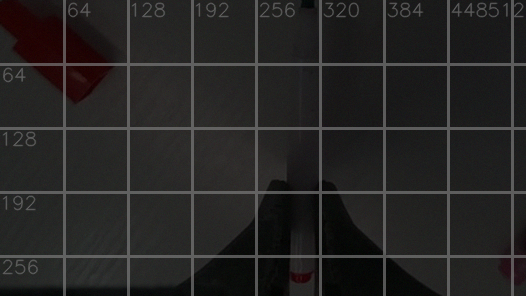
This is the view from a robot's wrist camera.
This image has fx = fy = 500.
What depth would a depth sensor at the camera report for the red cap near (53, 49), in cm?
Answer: Somewhere near 14.3 centimetres.
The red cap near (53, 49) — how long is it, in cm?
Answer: Roughly 3.4 centimetres at its longest.
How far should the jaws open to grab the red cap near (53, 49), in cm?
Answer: The red cap near (53, 49): about 1.5 centimetres.
